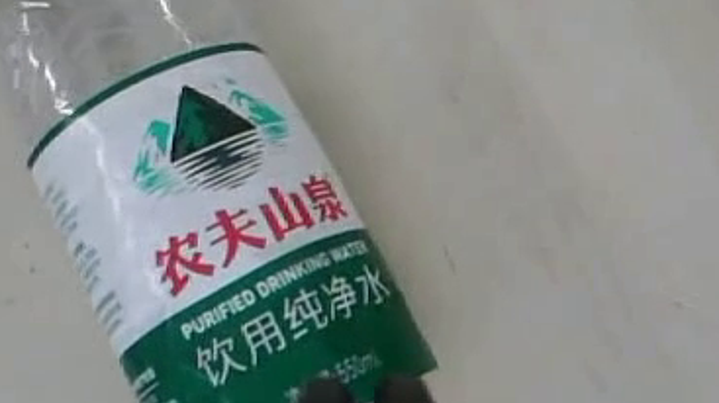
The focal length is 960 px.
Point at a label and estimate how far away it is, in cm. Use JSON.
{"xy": [238, 278], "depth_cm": 18.6}
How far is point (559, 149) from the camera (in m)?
0.27
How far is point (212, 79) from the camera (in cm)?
20.6
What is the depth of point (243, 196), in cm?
19.3
